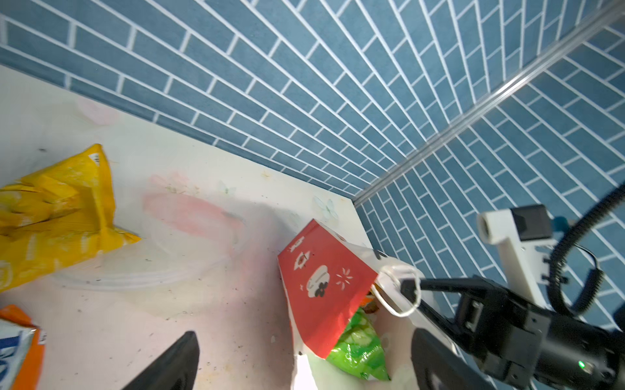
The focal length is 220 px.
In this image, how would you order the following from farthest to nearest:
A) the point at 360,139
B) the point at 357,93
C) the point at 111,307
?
the point at 360,139 → the point at 357,93 → the point at 111,307

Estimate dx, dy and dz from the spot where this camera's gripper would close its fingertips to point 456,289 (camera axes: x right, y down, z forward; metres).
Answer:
(0.158, 0.022, 0.130)

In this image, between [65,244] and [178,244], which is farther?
[178,244]

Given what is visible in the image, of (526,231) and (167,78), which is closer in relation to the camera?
(526,231)

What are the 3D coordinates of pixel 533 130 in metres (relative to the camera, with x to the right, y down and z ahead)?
(0.656, -0.222, 0.629)

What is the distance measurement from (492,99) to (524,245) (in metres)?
0.718

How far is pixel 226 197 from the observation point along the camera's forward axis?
0.456 m

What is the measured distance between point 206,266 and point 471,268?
2.497 ft

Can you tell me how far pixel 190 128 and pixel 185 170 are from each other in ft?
0.372

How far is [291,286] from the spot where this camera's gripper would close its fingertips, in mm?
242

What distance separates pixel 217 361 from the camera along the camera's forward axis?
0.299m

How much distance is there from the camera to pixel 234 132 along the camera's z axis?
519mm

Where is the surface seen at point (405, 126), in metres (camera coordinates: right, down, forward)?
(0.323, -0.257, 0.698)

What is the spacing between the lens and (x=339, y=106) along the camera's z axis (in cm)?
55.2

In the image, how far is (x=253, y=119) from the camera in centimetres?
50.5

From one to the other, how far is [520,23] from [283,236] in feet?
2.391

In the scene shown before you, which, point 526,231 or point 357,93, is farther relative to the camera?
point 357,93

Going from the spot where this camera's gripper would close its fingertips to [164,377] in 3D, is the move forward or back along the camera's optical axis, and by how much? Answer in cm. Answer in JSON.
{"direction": "back", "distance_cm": 2.5}

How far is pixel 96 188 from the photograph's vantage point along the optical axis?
0.758ft

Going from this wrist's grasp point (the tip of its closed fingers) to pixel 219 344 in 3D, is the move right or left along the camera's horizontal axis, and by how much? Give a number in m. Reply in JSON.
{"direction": "left", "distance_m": 0.119}

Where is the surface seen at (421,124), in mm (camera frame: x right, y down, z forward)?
(385, -271, 717)

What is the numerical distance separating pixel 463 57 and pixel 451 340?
638 mm

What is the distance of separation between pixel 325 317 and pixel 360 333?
0.534 ft

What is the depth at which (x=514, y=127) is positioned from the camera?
2.162ft

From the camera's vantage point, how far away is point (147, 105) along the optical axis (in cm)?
41.3

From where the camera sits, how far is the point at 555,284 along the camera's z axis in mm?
194

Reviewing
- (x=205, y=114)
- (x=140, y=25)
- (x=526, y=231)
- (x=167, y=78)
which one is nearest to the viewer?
(x=526, y=231)
